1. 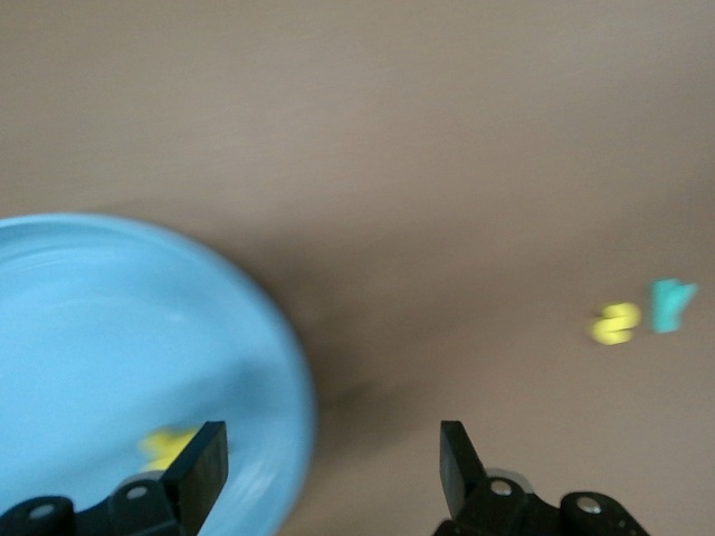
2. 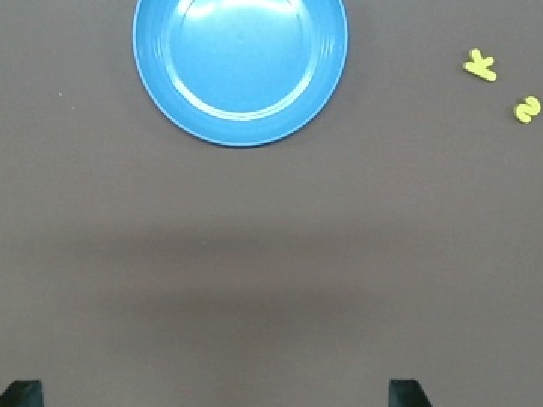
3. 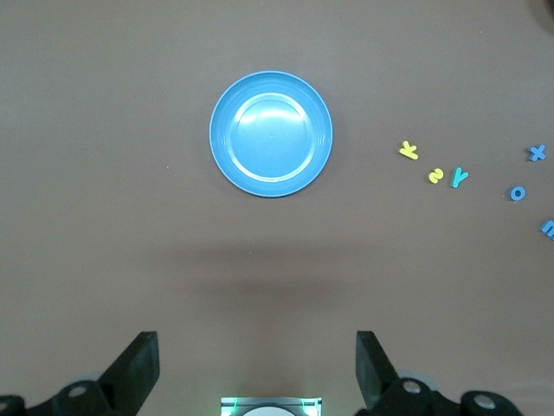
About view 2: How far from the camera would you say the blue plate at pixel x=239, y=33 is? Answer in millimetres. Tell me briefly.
I'd estimate 543 mm.
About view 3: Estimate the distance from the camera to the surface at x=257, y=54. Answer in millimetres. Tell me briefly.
538 mm from the camera.
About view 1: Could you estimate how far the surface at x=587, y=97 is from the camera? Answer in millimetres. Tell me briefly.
Roughly 244 mm.
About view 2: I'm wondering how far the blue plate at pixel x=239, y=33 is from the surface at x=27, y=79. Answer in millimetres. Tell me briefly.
208 mm
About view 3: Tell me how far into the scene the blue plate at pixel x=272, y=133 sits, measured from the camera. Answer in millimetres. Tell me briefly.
552 mm.
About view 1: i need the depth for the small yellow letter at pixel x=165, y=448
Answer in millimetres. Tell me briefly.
It's roughly 214 mm from the lens.
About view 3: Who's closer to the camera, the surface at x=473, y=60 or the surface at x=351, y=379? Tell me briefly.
It looks like the surface at x=473, y=60 is nearer.
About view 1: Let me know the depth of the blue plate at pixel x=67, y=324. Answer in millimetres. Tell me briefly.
About 198 mm from the camera.
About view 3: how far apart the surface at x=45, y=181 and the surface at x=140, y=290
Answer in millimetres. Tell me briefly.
Just about 245 mm.
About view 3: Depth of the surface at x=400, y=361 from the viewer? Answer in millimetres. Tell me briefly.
Estimated at 633 mm.
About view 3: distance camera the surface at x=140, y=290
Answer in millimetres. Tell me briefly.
Somewhere near 599 mm.
